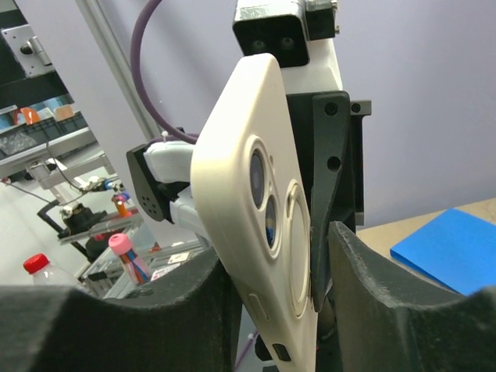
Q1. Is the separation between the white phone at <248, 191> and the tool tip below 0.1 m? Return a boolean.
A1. true

